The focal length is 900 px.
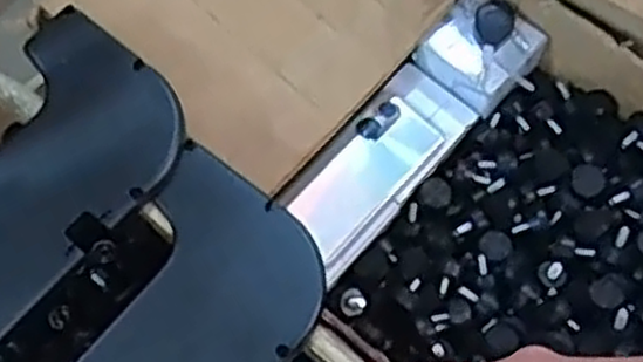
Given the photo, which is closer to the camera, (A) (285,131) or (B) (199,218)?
(B) (199,218)

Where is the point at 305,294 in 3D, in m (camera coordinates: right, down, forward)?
(-0.011, 0.079, 0.626)

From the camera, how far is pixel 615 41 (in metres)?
0.758

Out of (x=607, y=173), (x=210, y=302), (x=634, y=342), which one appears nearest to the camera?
(x=210, y=302)

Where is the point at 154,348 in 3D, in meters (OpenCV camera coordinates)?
(-0.116, 0.116, 0.623)

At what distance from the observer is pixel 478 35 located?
789 millimetres

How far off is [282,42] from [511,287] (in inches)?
11.20

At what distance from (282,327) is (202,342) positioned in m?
0.057

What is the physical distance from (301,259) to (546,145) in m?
0.291

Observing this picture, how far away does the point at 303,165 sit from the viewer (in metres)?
0.752

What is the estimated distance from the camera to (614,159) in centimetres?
77.2

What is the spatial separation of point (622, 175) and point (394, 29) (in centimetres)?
23.3

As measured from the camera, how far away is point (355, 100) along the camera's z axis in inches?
30.31

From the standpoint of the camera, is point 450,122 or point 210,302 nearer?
point 210,302

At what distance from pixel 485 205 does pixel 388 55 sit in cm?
15.6

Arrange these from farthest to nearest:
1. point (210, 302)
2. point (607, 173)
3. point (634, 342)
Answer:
point (607, 173) > point (634, 342) > point (210, 302)

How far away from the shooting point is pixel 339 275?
76.3cm

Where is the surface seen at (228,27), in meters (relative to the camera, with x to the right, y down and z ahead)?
(-0.079, -0.132, 0.777)

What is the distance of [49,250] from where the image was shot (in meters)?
0.634

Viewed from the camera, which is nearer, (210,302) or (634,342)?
(210,302)

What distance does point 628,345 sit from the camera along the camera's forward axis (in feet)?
2.296

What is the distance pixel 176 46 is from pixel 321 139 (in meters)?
0.145

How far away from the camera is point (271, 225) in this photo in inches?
25.62
